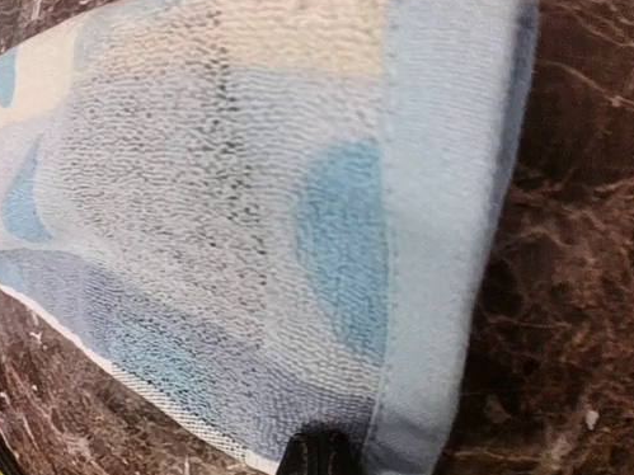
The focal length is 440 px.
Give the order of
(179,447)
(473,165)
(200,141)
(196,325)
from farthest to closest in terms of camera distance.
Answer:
(179,447) → (196,325) → (200,141) → (473,165)

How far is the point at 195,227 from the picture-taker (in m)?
0.092

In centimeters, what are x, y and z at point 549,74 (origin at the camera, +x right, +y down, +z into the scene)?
(4.0, -2.8, 6.4)

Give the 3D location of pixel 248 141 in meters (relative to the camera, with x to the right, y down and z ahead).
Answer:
(-0.012, -0.017, 0.077)

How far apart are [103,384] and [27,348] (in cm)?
9.6

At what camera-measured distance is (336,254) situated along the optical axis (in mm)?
77

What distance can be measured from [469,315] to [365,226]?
2.4 centimetres

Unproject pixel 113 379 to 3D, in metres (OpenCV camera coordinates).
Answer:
(-0.079, 0.055, 0.150)

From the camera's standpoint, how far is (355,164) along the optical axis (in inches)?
2.70

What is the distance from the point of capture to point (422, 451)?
0.081m

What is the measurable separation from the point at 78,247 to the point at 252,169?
8.0 centimetres

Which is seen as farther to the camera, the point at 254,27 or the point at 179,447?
the point at 179,447

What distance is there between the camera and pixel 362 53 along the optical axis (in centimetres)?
6.1

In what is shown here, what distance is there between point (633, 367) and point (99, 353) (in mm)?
151

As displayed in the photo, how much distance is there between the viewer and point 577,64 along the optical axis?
0.200 feet

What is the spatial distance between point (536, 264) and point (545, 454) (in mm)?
39

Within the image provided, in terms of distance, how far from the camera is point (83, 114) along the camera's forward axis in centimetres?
10.0

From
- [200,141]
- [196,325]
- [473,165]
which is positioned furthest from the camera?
[196,325]

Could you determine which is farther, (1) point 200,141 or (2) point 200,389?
(2) point 200,389

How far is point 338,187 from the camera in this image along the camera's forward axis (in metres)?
0.072

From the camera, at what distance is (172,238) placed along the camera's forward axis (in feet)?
0.321
